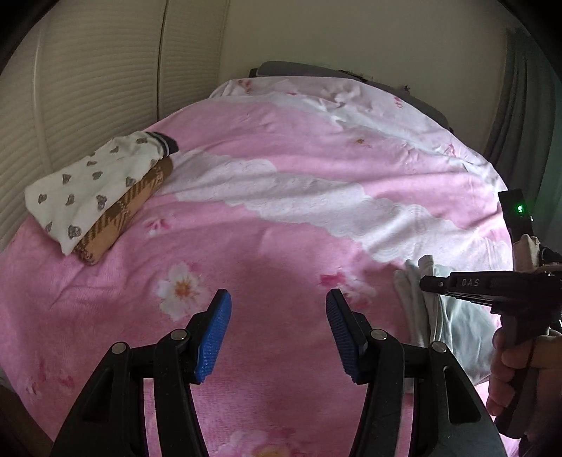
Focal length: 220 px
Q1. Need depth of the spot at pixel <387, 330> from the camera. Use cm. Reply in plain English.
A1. The estimated depth of the spot at pixel <387, 330> from the camera is 19.5 cm.

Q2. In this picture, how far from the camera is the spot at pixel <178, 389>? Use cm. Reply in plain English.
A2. Measured from the camera, the spot at pixel <178, 389> is 4.8 cm away.

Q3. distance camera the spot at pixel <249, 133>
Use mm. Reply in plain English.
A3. From the viewpoint of this photo, the spot at pixel <249, 133> is 426 mm away.

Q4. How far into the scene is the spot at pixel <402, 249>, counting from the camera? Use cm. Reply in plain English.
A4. The z-distance from the camera to the spot at pixel <402, 249> is 28.3 cm.

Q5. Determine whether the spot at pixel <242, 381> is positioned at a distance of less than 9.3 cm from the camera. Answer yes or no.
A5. No.

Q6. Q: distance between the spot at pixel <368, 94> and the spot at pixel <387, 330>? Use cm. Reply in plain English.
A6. The distance of the spot at pixel <368, 94> from the spot at pixel <387, 330> is about 71.3 cm.

